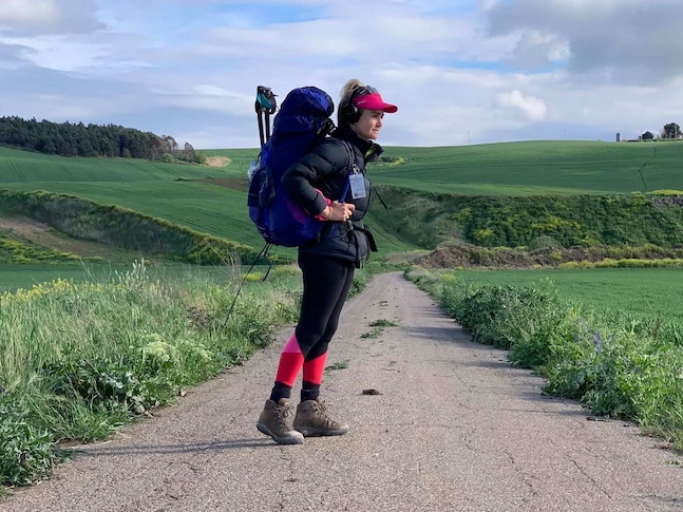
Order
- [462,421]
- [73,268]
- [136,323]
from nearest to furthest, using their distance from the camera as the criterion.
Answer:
1. [462,421]
2. [136,323]
3. [73,268]

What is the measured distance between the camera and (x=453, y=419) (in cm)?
557

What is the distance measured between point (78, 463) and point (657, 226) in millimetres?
74945

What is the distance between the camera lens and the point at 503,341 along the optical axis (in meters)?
11.6

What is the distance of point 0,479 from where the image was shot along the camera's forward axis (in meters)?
3.93

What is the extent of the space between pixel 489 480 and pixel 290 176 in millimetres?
2078

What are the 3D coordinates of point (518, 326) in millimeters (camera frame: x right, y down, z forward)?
(2455, 979, 10737)

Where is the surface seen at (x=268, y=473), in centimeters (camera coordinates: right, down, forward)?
(-39, 118, 423)

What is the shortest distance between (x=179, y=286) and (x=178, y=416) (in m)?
5.99

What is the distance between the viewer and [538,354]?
9.15 metres

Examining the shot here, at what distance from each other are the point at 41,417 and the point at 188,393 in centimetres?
205

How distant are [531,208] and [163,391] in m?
76.2

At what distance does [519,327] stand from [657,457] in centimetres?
599

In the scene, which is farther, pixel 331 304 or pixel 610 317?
pixel 610 317

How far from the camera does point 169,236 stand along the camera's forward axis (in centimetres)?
6484

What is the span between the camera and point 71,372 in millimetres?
5926

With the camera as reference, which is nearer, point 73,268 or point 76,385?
point 76,385

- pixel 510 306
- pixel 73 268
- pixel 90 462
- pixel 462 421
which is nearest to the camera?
pixel 90 462

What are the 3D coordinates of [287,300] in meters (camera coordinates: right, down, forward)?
(-1.18, 0.97, 17.08)

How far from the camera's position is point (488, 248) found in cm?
6704

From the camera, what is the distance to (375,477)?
4.08m

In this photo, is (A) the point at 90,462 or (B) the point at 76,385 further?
(B) the point at 76,385

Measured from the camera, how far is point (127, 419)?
5.62 metres
